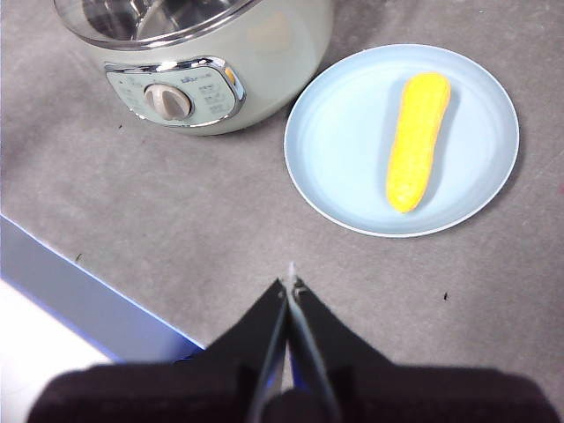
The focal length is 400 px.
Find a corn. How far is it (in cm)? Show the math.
Pixel: (426, 97)
Opposite edges: (397, 210), (432, 72)
Apparent size = sqrt((432 - 397)^2 + (210 - 72)^2) = 142 px
Actual size: about 13.0 cm
Depth = focal length * actual size / apparent size = 400 * 13.0 / 142 = 36.6 cm
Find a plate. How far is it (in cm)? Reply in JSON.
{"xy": [344, 116], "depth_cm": 39.6}
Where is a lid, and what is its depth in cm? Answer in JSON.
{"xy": [108, 24], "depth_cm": 39.7}
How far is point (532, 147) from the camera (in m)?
0.348
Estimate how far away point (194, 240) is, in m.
0.381
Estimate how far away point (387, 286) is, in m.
0.325
